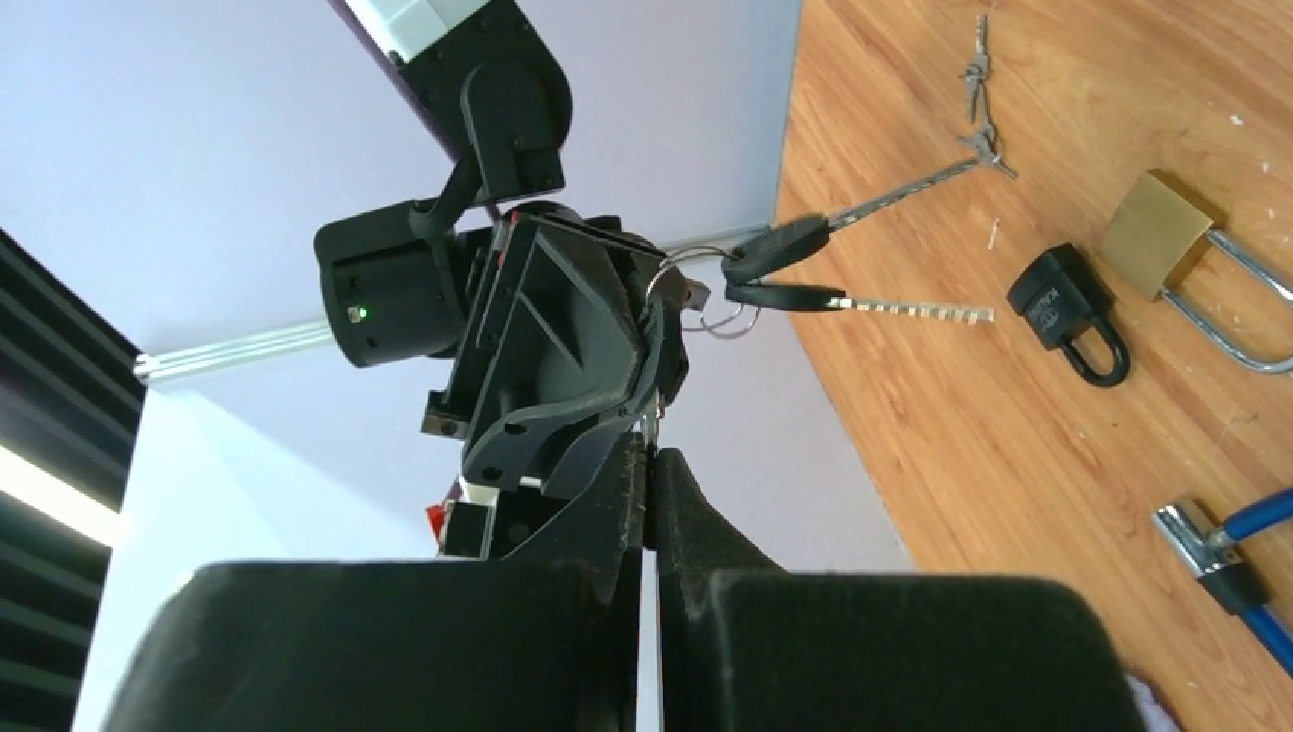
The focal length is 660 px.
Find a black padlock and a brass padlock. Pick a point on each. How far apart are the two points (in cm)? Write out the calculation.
Black padlock: pixel (1057, 296), depth ≈ 41.0 cm
Brass padlock: pixel (1161, 232), depth ≈ 34.1 cm
Difference across the image ≈ 2.9 cm
Depth difference = 41.0 - 34.1 = 6.9 cm
Total distance = √(difference across the image² + depth difference²) = √(2.9² + 6.9²) = 7.5 cm
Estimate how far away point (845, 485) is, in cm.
82.7
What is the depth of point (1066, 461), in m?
0.47
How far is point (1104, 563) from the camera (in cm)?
45.6
